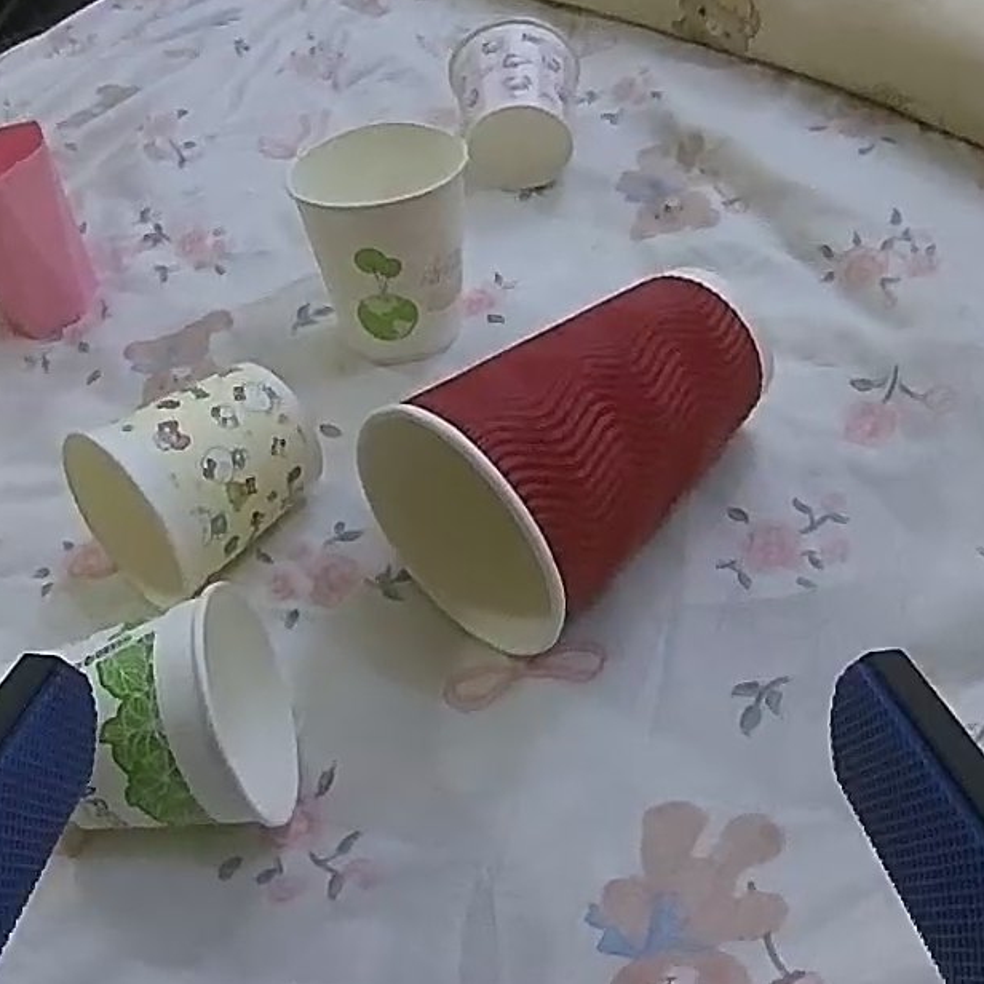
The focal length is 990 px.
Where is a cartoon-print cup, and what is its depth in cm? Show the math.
Position in the image: (197, 473)
Edges: (160, 398), (240, 558)
Size in the image = sqrt((240 - 160)^2 + (558 - 398)^2) = 179 px
Real size ≈ 5.8 cm
Depth = focal length * real size / size in the image = 990 * 5.8 / 179 = 32.1 cm
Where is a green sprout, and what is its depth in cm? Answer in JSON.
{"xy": [387, 238], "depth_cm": 35.6}
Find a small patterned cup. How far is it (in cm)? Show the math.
Position in the image: (518, 98)
Edges: (457, 119), (574, 93)
Size in the image = sqrt((574 - 457)^2 + (119 - 93)^2) = 120 px
Real size ≈ 5.9 cm
Depth = focal length * real size / size in the image = 990 * 5.9 / 120 = 48.7 cm
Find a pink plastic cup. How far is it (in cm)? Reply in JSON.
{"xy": [16, 229], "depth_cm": 42.0}
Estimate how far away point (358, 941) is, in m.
0.236
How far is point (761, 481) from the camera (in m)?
0.330
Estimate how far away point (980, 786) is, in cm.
8.1
